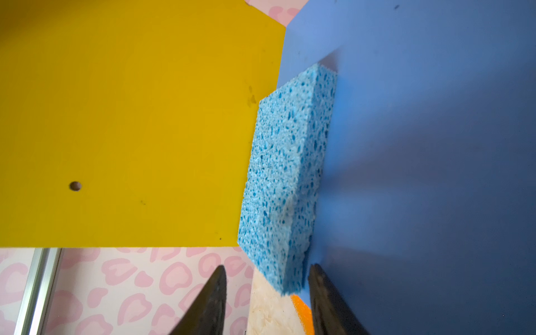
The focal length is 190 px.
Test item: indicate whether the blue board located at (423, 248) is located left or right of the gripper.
Right.
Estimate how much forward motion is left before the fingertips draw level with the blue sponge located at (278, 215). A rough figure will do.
28 mm.
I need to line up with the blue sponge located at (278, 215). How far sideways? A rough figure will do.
8 mm to the right.
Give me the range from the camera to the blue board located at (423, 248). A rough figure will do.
62 mm.
